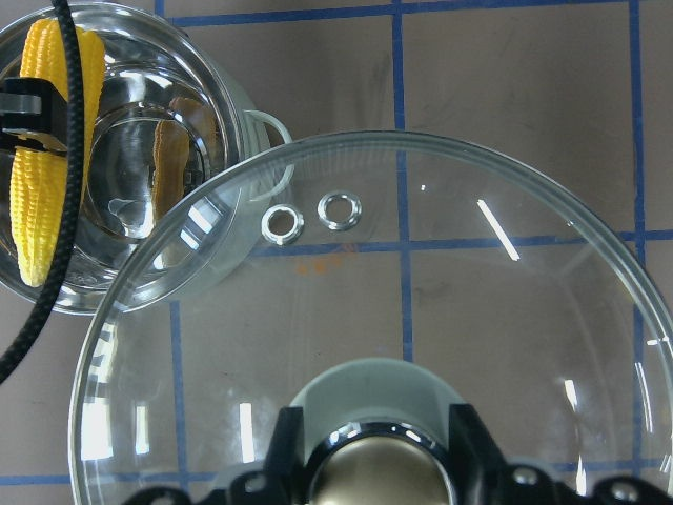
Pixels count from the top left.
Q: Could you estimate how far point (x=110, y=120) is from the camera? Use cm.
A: 46.0 centimeters.
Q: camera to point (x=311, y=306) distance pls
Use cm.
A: 37.3 centimeters.
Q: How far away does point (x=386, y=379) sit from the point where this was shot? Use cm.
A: 15.7 centimeters.
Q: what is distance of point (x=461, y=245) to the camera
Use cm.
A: 45.3 centimeters.
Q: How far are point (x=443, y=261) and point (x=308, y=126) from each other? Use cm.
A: 19.2 centimeters.
